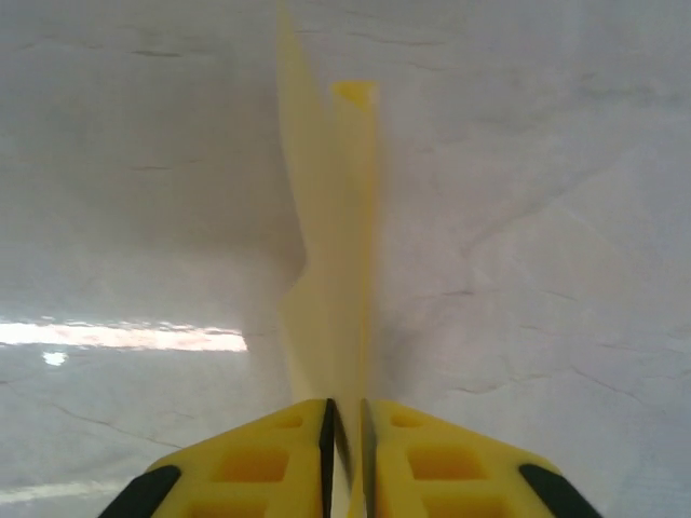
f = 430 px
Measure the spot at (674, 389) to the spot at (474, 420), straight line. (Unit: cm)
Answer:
It's about 14.3 cm.
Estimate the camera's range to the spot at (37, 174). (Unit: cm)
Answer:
Estimated at 10.1 cm.
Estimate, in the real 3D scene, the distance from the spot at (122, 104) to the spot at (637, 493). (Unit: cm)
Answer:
I'd say 36.3 cm.
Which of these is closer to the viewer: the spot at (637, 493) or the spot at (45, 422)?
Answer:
The spot at (45, 422) sits closer.
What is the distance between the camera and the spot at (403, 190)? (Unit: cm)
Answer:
About 13.6 cm.
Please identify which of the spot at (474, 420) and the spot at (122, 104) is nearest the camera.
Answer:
I'd say the spot at (122, 104).
